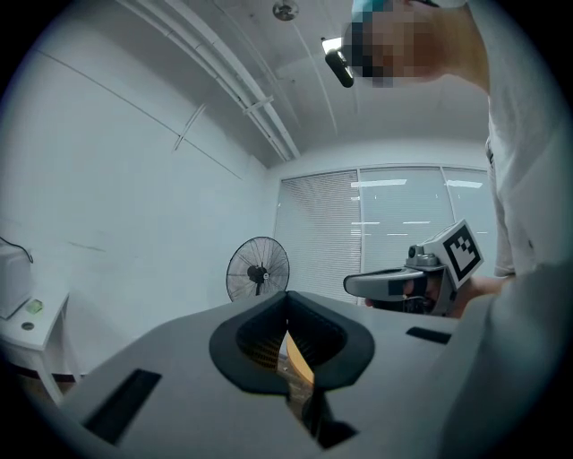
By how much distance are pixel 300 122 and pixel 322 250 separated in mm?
2409

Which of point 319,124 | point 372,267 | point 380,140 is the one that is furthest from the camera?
point 319,124

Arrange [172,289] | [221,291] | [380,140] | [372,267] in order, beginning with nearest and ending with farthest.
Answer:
[172,289], [372,267], [221,291], [380,140]

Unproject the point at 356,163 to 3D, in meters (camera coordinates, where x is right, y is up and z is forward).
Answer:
(0.949, 0.880, 1.640)

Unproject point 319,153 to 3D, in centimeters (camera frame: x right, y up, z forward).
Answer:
(49.3, 115.6, 193.3)

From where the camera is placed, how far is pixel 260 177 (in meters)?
2.129

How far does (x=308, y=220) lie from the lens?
1.745 metres

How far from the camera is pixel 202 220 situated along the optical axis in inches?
49.24

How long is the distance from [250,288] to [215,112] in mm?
2166

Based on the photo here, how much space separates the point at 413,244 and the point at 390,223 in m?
0.340

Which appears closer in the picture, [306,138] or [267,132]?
[267,132]

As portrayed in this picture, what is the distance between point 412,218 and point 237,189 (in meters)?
2.152

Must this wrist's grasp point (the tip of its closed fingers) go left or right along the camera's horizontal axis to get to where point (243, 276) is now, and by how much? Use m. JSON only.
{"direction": "left", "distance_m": 0.483}

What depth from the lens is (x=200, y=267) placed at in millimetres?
1195

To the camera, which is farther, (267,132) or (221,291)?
(267,132)

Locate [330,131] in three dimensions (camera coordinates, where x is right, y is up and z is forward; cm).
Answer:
(73.2, 163.5, 195.5)

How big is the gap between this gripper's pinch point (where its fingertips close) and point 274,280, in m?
1.381

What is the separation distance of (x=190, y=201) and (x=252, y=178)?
1022mm

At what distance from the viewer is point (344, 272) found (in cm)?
140.6

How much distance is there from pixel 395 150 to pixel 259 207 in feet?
7.153

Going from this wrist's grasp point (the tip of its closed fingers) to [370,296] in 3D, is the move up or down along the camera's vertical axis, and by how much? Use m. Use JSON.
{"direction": "down", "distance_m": 0.031}

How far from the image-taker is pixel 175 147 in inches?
36.61

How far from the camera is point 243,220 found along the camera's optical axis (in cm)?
176.7

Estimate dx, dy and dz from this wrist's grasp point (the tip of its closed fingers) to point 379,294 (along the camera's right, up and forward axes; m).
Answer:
(0.101, -0.026, 0.024)

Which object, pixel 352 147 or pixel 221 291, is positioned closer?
pixel 221 291

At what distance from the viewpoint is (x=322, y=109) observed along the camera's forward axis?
76.31 inches

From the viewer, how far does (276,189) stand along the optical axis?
2.091 meters
